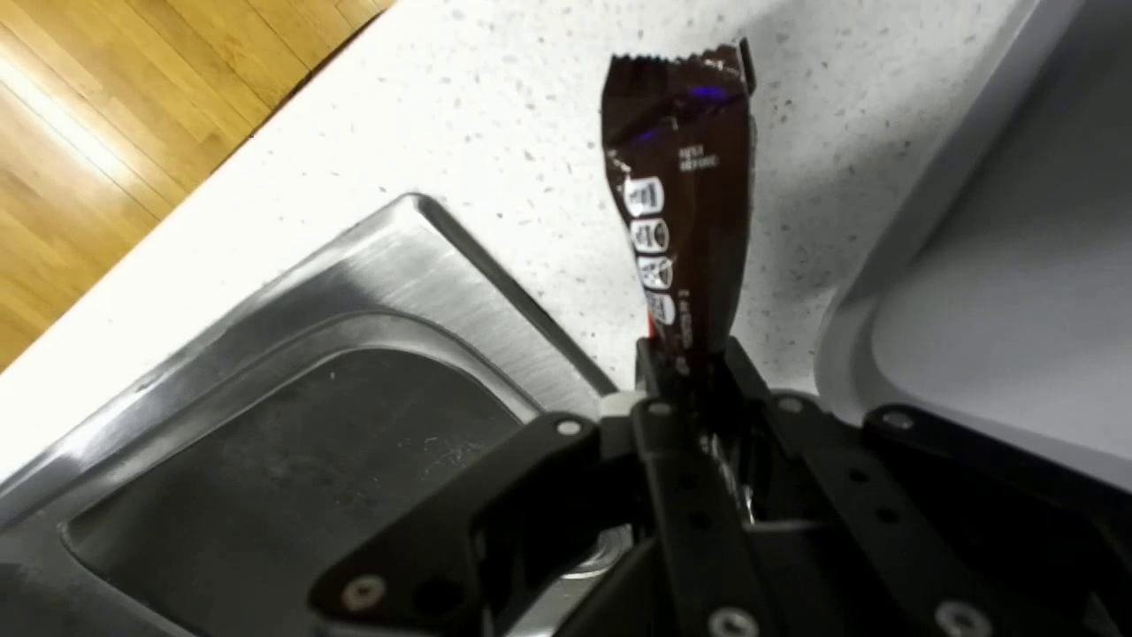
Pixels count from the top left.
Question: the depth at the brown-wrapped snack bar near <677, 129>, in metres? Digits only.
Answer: 0.119

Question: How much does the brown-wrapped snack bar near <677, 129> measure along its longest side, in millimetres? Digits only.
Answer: 68

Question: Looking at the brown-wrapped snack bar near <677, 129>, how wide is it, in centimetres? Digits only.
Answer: 2.6

